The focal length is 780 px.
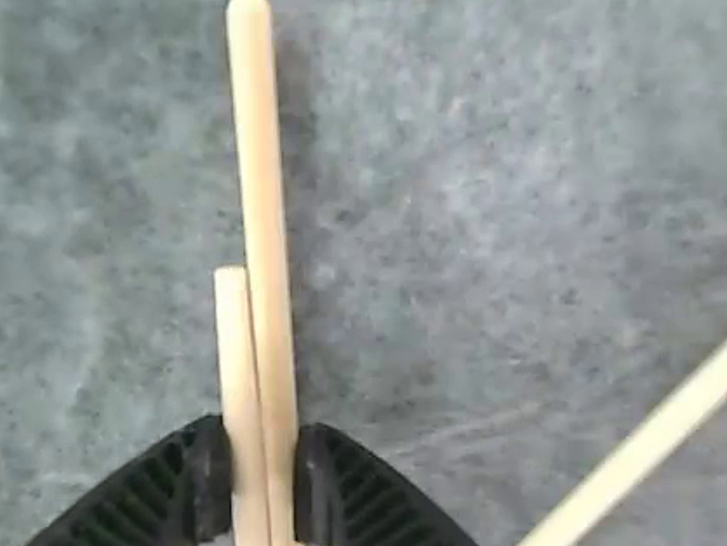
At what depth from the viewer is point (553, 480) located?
13.3 cm

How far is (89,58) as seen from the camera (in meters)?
0.110

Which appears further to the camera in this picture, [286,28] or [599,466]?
[599,466]

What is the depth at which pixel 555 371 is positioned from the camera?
0.128 meters

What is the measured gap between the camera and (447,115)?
0.379 feet

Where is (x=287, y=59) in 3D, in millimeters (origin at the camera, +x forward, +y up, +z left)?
(112, 30, 11)

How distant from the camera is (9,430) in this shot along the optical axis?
4.90 inches

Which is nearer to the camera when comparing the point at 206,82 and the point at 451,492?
the point at 206,82

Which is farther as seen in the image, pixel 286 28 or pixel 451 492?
pixel 451 492

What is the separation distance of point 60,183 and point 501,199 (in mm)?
66

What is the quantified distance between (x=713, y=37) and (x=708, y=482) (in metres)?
0.072

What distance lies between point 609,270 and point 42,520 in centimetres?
10.2

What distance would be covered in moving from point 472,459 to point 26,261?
78mm

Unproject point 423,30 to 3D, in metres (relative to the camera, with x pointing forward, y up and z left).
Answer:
(0.112, 0.034, -0.008)

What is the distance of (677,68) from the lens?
11.6 cm

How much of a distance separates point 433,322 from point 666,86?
0.155 ft

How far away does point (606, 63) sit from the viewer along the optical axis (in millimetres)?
115

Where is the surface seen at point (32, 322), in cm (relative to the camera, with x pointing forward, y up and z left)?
(12.0, -0.8, 5.2)

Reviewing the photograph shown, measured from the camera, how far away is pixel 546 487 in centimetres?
13.3

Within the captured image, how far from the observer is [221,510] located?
11.3cm

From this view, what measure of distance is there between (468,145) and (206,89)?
0.039 m
